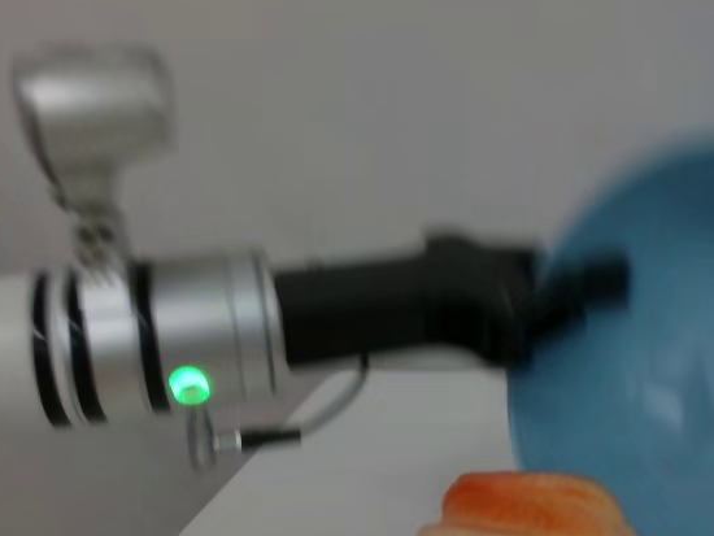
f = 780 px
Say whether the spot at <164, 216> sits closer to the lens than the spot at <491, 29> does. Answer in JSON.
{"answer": false}

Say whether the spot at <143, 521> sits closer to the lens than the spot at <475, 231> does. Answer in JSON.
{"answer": false}

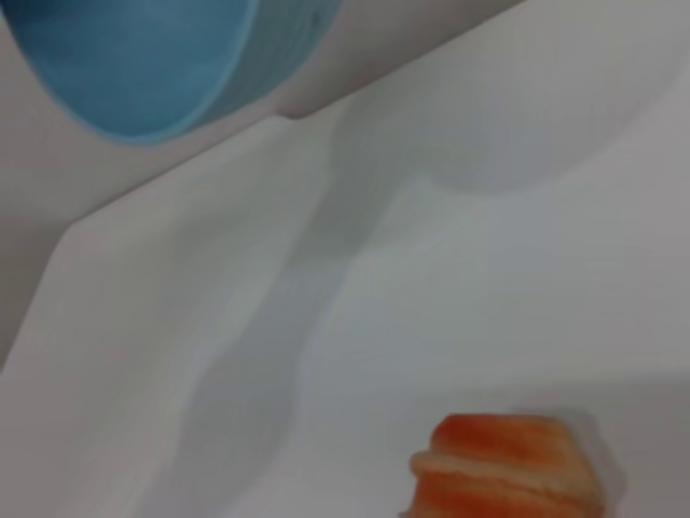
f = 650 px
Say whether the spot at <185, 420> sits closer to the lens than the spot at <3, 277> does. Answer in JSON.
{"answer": true}

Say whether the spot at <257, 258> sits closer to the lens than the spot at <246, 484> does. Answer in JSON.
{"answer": false}

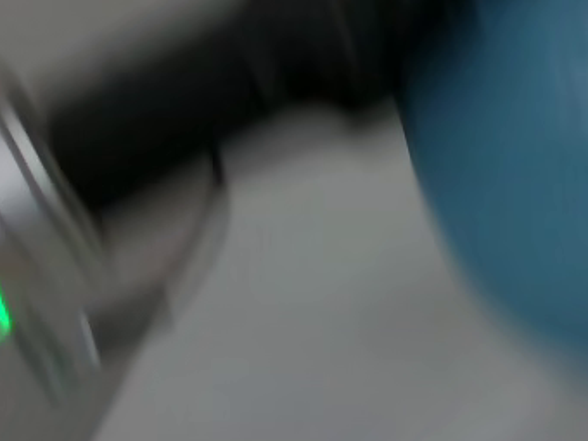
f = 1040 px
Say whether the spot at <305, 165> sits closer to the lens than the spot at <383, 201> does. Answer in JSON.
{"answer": false}

